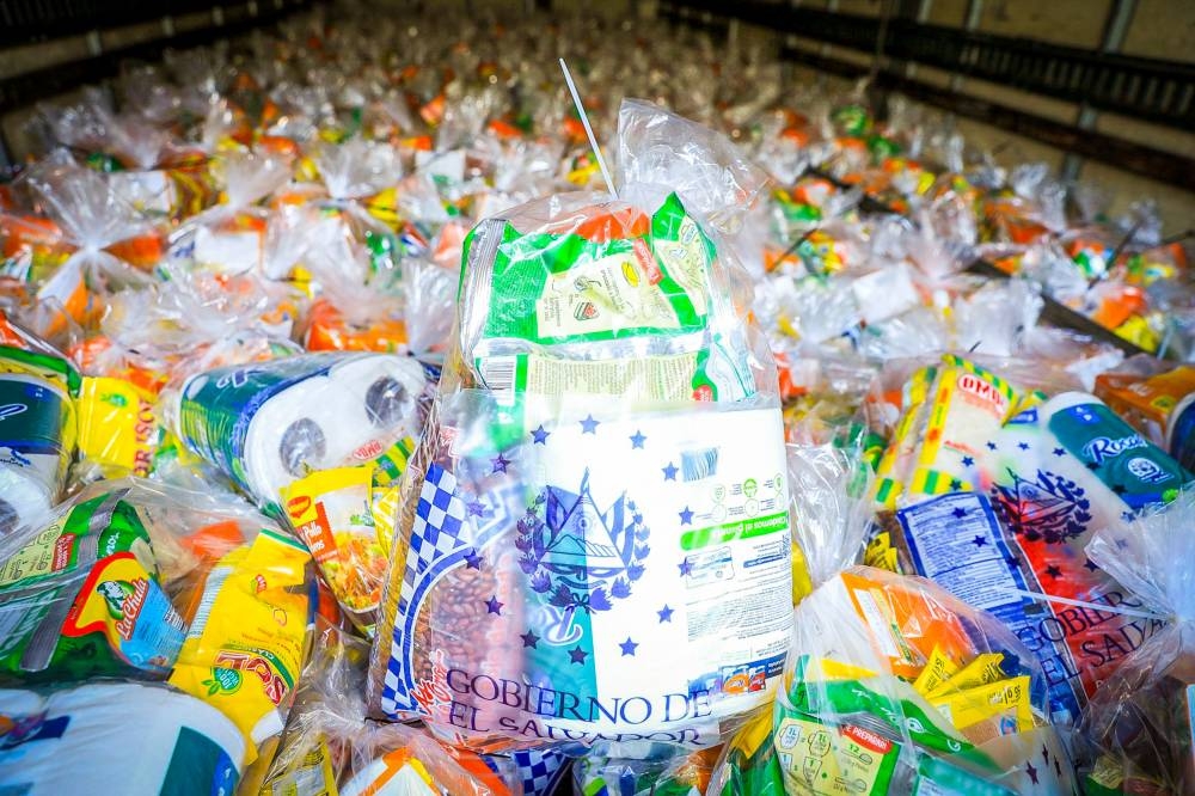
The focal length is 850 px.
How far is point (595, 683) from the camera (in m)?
0.60
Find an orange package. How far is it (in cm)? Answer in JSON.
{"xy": [906, 619], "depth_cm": 68.3}
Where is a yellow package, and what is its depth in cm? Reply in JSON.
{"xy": [250, 636], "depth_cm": 66.1}
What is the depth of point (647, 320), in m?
0.67
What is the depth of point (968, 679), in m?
0.64
